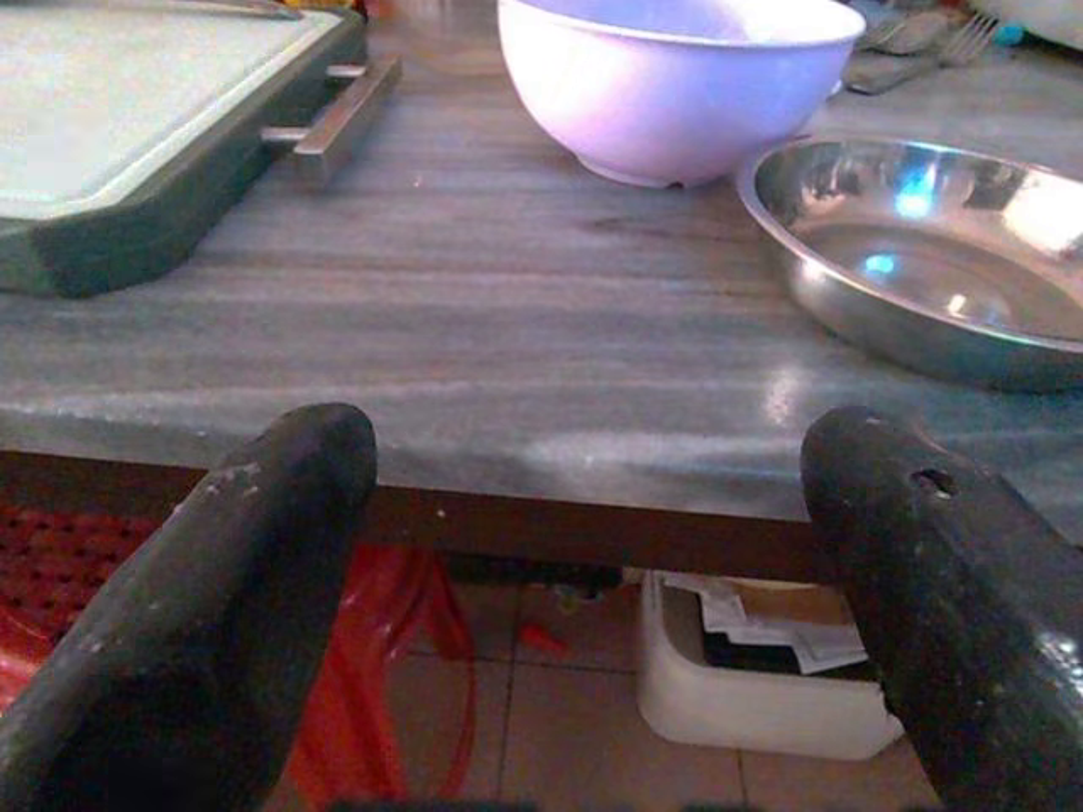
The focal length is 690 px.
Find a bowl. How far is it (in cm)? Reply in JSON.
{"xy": [677, 76], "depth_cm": 22.1}
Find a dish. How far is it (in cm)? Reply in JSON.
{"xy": [931, 254], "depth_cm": 23.9}
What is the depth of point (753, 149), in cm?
25.1
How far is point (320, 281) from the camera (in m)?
0.211
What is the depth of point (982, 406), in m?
0.185
